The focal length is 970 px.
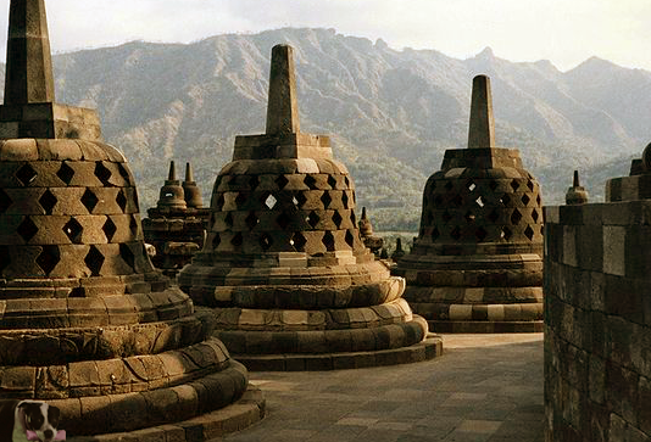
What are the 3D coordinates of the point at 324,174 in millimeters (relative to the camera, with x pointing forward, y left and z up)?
(13157, 10, 630)

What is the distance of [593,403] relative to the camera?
5162mm

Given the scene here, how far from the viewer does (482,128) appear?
17.2 metres

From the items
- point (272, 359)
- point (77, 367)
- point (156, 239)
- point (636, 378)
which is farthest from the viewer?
point (156, 239)

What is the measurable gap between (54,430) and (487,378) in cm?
611

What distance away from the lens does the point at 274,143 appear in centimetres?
1321

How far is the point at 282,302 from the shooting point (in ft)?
40.2

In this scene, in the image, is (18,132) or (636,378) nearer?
(636,378)

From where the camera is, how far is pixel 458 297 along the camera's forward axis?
16.3 metres

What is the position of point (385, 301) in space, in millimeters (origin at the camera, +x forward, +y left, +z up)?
(13084, -804, -1077)

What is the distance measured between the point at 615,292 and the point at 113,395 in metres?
4.27

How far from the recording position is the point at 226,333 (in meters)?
12.1

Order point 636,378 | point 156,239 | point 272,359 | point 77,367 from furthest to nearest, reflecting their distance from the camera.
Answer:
point 156,239
point 272,359
point 77,367
point 636,378

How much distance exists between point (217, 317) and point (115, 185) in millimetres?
4196

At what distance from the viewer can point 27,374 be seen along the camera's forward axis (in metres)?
7.53

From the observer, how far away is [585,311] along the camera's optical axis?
5.31 m

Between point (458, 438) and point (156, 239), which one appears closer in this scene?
point (458, 438)

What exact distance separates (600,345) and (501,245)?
11635mm

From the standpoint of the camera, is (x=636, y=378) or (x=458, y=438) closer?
(x=636, y=378)

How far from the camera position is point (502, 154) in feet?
56.7

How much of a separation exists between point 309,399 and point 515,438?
2.46m

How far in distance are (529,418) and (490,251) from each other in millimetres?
8054

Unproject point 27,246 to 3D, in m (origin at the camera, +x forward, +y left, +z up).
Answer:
(8.01, 2.51, -0.22)
